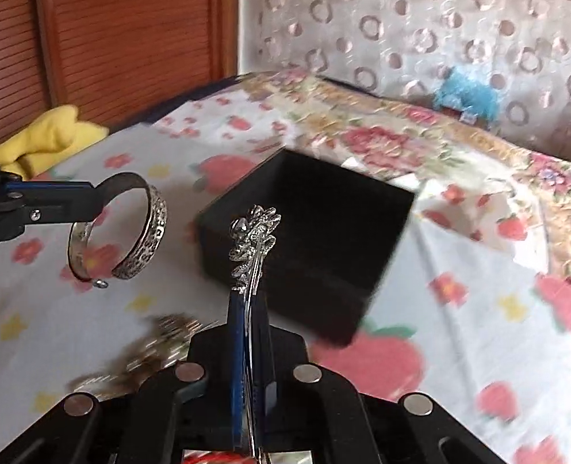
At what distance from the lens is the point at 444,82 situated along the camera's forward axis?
1.766 meters

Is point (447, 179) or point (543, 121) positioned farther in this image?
point (543, 121)

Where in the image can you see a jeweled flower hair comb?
(255,235)

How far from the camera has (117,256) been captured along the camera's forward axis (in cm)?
27.5

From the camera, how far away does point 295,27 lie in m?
1.958

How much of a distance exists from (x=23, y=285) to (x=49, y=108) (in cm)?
77.8

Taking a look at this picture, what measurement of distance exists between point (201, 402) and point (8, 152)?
2.205 ft

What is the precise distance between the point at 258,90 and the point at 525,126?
151.7 cm

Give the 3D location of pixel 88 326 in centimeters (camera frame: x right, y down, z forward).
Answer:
(-14.0, 7.1, 22.2)

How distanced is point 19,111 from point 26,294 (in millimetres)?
746

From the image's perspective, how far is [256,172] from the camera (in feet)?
0.935

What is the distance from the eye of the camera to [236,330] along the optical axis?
96mm

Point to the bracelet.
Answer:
(152, 238)

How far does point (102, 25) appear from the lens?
0.772m

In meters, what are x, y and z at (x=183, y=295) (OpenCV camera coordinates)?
(-0.075, 0.048, 0.254)

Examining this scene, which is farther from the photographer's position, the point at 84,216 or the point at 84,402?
the point at 84,216

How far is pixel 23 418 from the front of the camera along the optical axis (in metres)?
0.157

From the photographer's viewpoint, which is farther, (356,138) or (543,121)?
(543,121)

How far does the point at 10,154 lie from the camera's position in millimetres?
499
